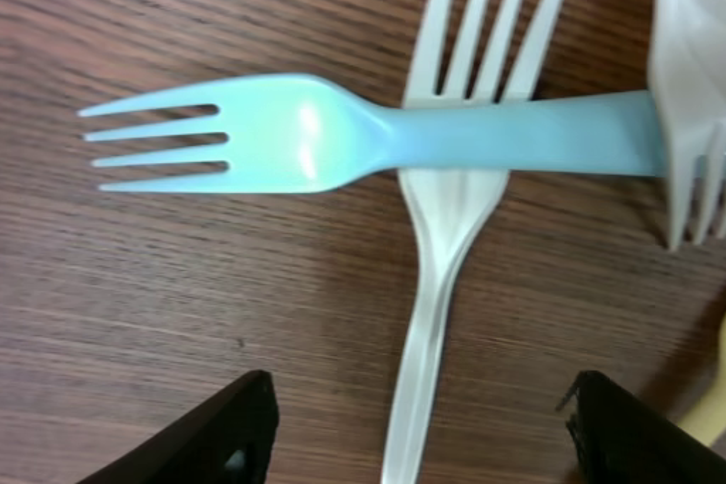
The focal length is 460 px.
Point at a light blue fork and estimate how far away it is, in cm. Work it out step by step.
Position in the image: (312, 138)
Endpoints: (94, 133), (660, 133)
Size in pixels = 660 − 94 = 566 px
Physical size ≈ 12.3 cm
Distance from the camera = focal length × physical size ÷ size in pixels = 460 × 12.3 ÷ 566 = 10.0 cm
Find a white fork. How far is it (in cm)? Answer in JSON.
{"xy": [451, 198], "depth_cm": 10.5}
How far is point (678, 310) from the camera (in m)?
0.13
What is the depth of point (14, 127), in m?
0.10
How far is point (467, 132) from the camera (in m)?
0.10
